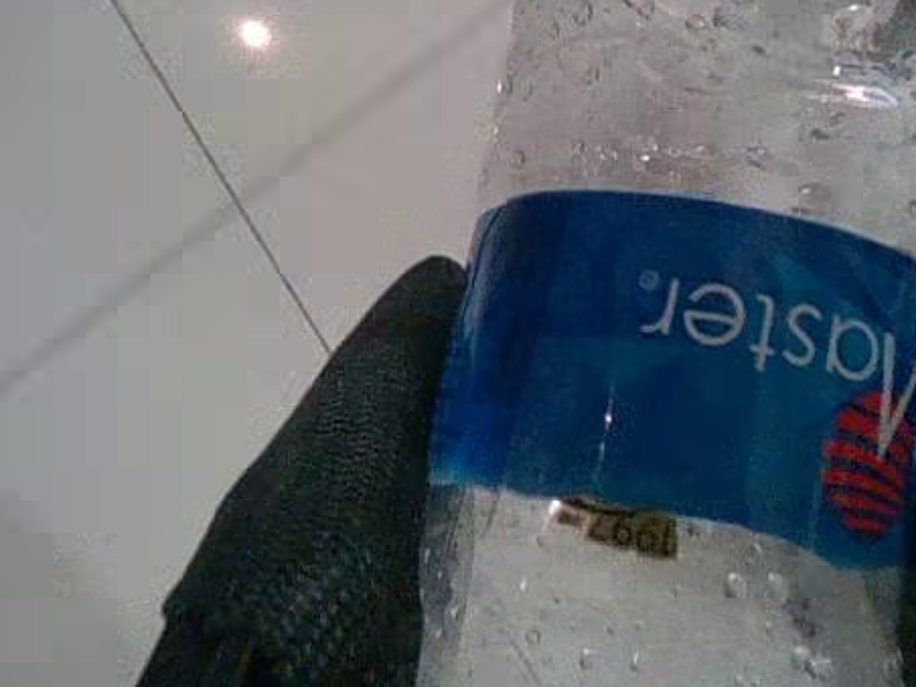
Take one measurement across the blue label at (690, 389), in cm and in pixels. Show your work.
True size ≈ 2.5 cm
Edges: (665, 510), (728, 206)
Apparent size = √((728 - 665)² + (510 - 206)²) = 310 px
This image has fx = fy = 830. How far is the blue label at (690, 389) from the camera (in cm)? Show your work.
Depth = focal length × true size / apparent size = 830 × 2.5 / 310 = 6.7 cm
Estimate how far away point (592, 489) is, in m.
0.067
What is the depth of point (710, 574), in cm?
6.7
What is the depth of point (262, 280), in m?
0.670
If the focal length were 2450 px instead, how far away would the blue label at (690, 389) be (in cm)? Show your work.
Depth = focal length × true size / apparent size = 2450 × 2.5 / 310 = 19.8 cm
